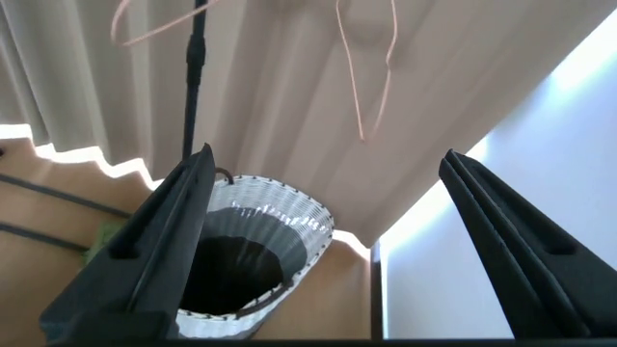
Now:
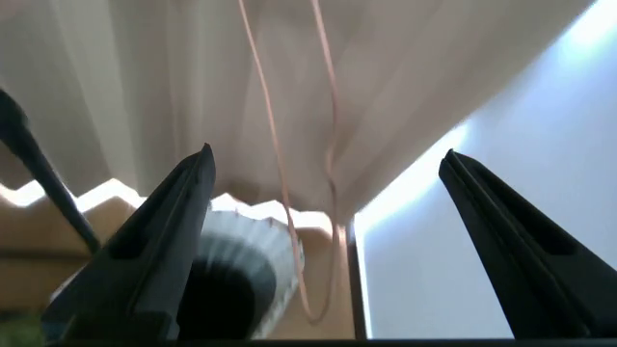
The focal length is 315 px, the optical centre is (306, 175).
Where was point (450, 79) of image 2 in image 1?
[471, 107]
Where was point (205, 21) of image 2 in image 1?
[296, 40]
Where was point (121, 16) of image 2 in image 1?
[244, 29]
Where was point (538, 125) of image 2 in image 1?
[540, 138]
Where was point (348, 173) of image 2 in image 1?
[380, 193]
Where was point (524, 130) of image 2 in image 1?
[529, 143]
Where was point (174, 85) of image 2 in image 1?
[261, 86]
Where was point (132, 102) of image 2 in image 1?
[227, 96]
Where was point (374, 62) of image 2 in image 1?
[412, 87]
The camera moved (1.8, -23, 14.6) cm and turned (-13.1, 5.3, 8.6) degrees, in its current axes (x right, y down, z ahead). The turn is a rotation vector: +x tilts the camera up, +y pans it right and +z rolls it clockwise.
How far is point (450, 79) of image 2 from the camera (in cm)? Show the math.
Match in image 1: (471, 107)
Lens distortion: small
Without the rotation = (471, 107) rotated by (13.1, -5.3, -8.6) degrees = (430, 8)
Shift in y = 8 - 79 = -71 px
Pixels from centre = 8 - 175 = -167 px
Depth = (focal length * move down - pixels from centre * move ahead) / shift = (315 * (-23) - (-167) * 14.6) / (-71) = (-7245 - (-2438.2)) / (-71) = -4806.8 / (-71) = 67.7 cm
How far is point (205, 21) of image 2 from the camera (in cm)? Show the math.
Match in image 1: (296, 40)
Lens distortion: small
Without the rotation = (296, 40) rotated by (13.1, -5.3, -8.6) degrees = (234, -52)
Shift in y = -52 - 21 = -73 px
Pixels from centre = -52 - 175 = -227 px
Depth = (focal length * move down - pixels from centre * move ahead) / shift = (315 * (-23) - (-227) * 14.6) / (-73) = (-7245 - (-3314.2)) / (-73) = -3930.8 / (-73) = 53.8 cm
